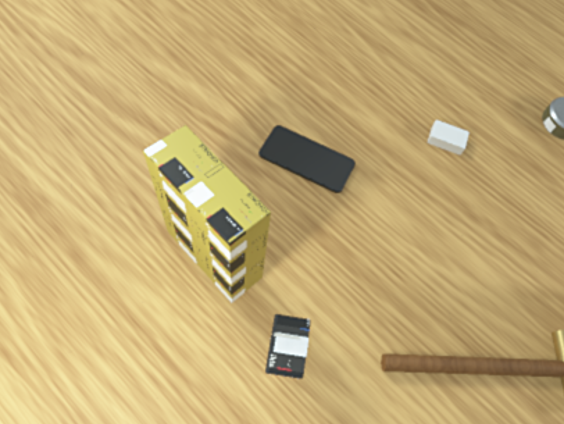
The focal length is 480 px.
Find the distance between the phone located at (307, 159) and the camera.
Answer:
82.3 cm.
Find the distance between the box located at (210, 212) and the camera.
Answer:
53.0 cm.
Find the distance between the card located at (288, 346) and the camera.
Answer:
67.9 cm.
